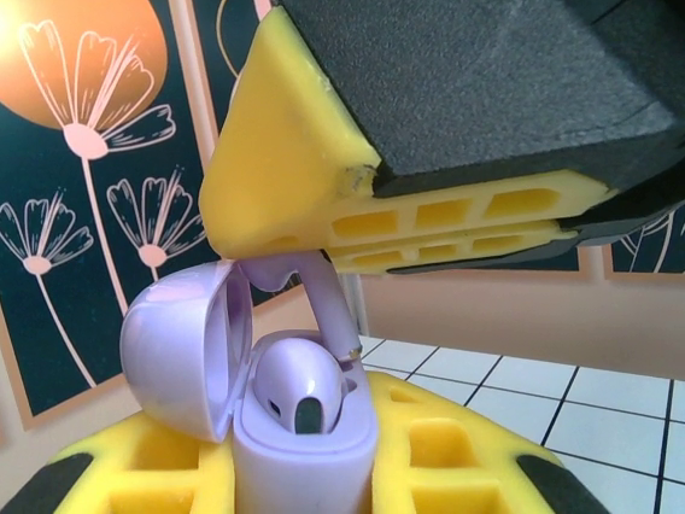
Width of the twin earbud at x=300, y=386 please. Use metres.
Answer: 0.013 m
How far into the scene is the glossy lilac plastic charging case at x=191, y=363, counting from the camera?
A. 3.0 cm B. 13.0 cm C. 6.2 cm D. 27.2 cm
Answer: C
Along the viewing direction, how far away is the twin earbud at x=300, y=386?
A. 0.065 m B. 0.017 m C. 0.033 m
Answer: A
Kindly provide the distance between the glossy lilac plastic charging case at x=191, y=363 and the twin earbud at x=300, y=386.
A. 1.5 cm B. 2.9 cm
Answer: A
